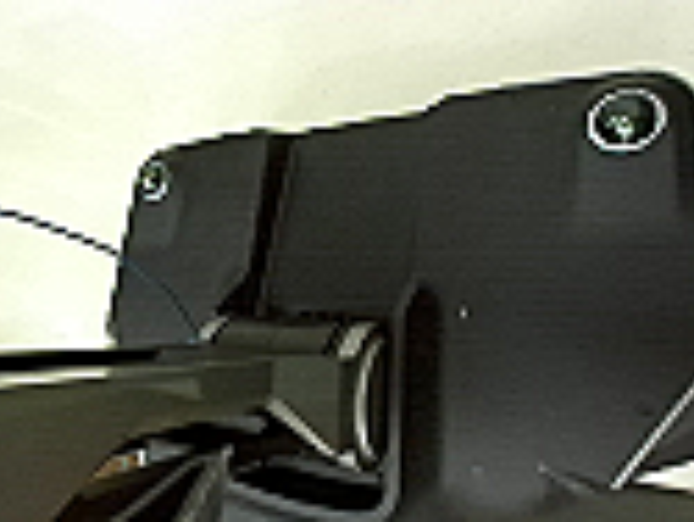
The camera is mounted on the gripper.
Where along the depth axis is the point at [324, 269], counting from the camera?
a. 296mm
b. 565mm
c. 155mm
b. 565mm
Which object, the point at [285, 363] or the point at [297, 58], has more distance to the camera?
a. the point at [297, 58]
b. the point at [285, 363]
a. the point at [297, 58]
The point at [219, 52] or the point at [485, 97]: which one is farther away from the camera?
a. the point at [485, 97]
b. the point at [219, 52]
b. the point at [219, 52]
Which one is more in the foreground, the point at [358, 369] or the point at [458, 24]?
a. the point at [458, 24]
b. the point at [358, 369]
b. the point at [358, 369]
